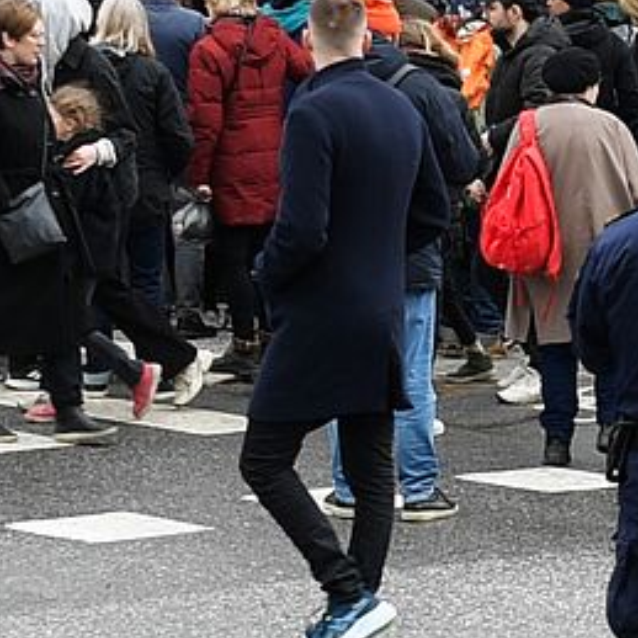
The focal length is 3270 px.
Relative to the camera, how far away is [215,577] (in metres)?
10.8

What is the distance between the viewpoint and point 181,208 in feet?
48.6

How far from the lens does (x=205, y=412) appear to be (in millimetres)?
14480

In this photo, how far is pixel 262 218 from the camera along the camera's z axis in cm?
1483

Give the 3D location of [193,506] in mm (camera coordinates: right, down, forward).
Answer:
(-467, 696, 12196)

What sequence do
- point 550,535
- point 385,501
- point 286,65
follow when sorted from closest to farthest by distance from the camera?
point 385,501 < point 550,535 < point 286,65

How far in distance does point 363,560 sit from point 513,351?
6558mm

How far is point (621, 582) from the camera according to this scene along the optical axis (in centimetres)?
714

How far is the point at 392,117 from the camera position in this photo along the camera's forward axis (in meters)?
9.62

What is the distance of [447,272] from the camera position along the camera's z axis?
1563 centimetres

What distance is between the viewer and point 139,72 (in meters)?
14.4

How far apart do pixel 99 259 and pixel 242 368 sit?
188cm

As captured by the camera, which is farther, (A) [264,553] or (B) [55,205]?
(B) [55,205]

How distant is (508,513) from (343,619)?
2.76 meters

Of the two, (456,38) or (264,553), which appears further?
(456,38)

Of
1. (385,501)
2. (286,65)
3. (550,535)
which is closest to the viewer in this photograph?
(385,501)

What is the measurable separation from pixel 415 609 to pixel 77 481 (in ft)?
9.37

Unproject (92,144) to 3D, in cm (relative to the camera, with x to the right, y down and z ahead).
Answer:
(-95, -73, 1372)

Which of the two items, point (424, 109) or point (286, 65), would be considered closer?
point (424, 109)

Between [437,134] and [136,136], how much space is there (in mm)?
2896

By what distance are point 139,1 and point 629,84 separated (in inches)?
89.0

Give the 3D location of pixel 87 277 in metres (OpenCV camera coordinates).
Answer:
(-0.96, -0.17, 13.60)

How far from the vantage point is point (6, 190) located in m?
13.2
